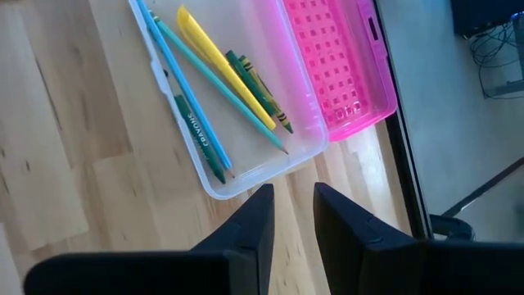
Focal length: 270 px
> What's the lateral misalignment of the blue pencil at (218, 82) relative to the jaws in mm? No need to be exact.
left: 58
> what correction lines the end effector up with the yellow pen at (214, 56)? horizontal and vertical
I need it in mm. No need to be exact.
left: 59 and up: 50
> In its own camera frame, must the tool tip rise or drop to point straight at the blue pencil at (218, 82)?
up
> By how much should the gripper move forward to bring its tips level with the blue pencil at (218, 82) in mm? No need to be exact. Just the number.
164
